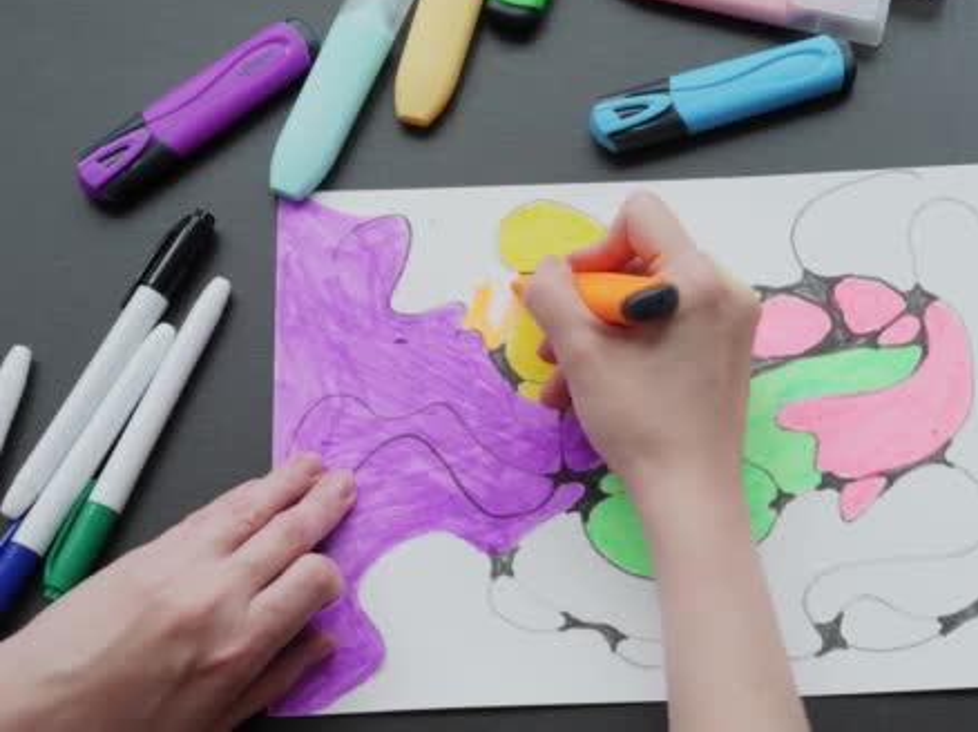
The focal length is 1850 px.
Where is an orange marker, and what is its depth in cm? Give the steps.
Position in the image: (621, 297)
Endpoints: (514, 284), (677, 304)
Apparent size = sqrt((677 - 514)^2 + (304 - 284)^2) = 164 px
True size: about 5.7 cm
Depth = focal length * true size / apparent size = 1850 * 5.7 / 164 = 64.3 cm
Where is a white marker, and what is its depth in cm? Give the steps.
Position in the image: (132, 449)
Endpoints: (50, 599), (224, 280)
Apparent size = sqrt((224 - 50)^2 + (599 - 280)^2) = 363 px
True size: about 13.3 cm
Depth = focal length * true size / apparent size = 1850 * 13.3 / 363 = 67.8 cm
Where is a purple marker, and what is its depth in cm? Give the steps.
Position in the image: (197, 112)
Endpoints: (85, 190), (311, 32)
Apparent size = sqrt((311 - 85)^2 + (190 - 32)^2) = 276 px
True size: about 10.6 cm
Depth = focal length * true size / apparent size = 1850 * 10.6 / 276 = 71.1 cm
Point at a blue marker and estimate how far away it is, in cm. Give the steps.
Position in the image: (722, 94)
Endpoints: (590, 130), (854, 59)
Apparent size = sqrt((854 - 590)^2 + (130 - 59)^2) = 273 px
True size: about 10.6 cm
Depth = focal length * true size / apparent size = 1850 * 10.6 / 273 = 71.8 cm
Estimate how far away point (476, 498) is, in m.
0.69
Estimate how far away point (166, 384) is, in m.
0.69
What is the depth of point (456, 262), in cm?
71.2
